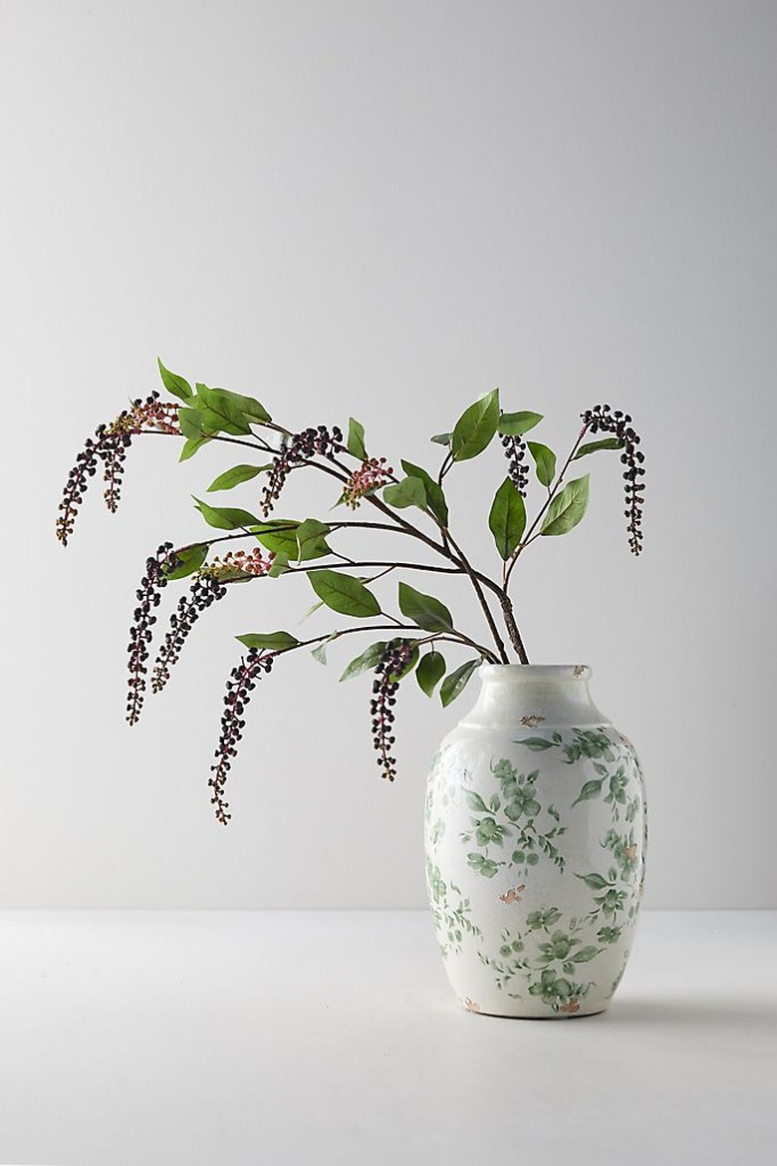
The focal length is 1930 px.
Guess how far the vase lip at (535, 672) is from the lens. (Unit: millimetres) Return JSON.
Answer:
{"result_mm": 2257}
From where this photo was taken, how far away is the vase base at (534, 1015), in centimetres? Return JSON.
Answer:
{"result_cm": 223.2}
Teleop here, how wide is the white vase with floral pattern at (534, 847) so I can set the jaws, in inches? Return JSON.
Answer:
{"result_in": 9.6}
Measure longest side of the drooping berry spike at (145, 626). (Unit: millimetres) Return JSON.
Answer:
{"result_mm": 207}
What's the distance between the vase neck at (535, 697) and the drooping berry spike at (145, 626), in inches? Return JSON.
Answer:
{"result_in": 18.1}
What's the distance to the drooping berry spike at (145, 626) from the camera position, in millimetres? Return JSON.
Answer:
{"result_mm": 2155}
